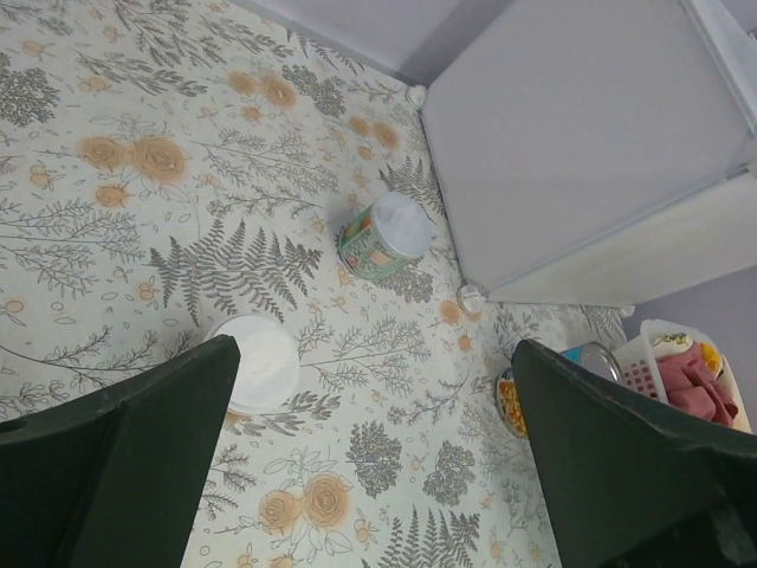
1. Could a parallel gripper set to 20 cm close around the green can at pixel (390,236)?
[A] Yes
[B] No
A
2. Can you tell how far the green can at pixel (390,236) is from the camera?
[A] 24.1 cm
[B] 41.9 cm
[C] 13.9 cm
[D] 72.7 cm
B
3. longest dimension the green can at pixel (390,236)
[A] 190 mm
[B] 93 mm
B
